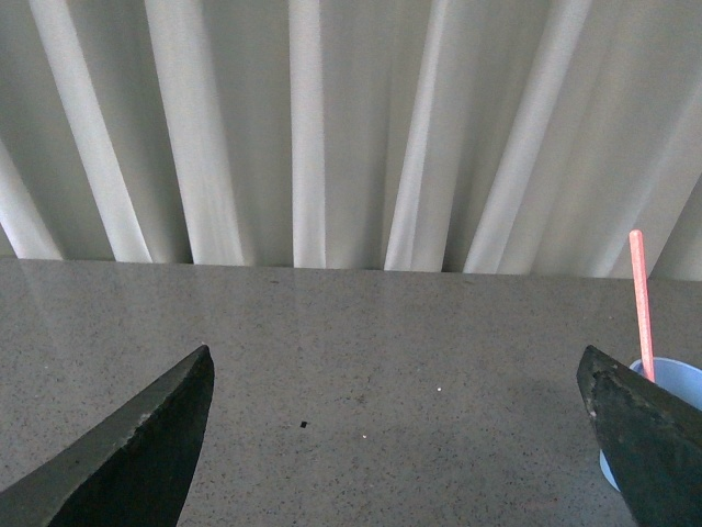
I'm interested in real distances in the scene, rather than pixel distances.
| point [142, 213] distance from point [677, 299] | 749 mm |
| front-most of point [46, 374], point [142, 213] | point [46, 374] |
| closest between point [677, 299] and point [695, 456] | point [695, 456] |
